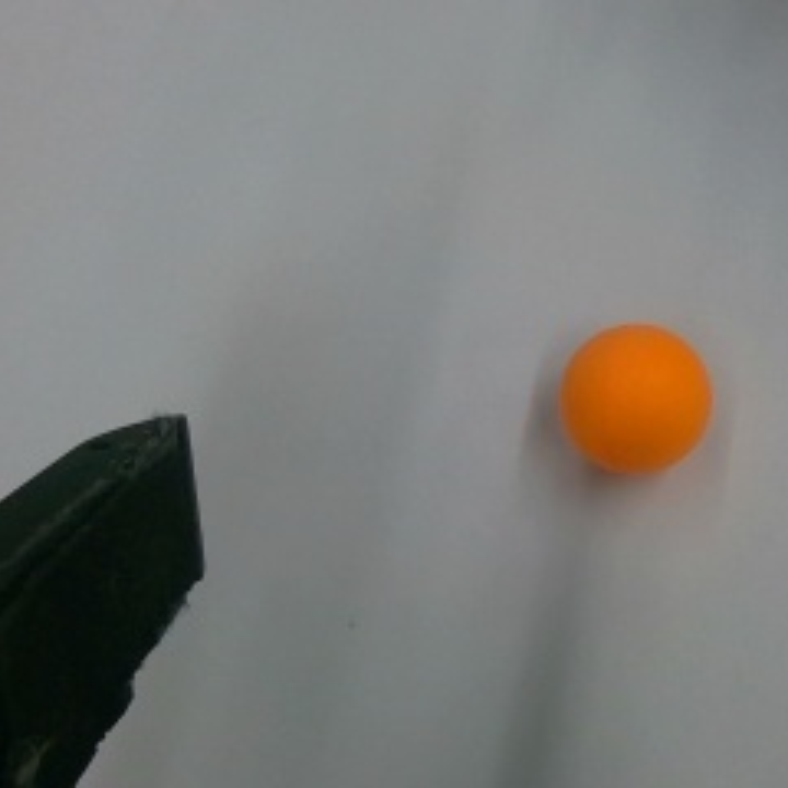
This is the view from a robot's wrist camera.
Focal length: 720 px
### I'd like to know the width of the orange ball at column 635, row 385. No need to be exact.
I'd say 4 cm.

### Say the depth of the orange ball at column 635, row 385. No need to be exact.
I'd estimate 18 cm.

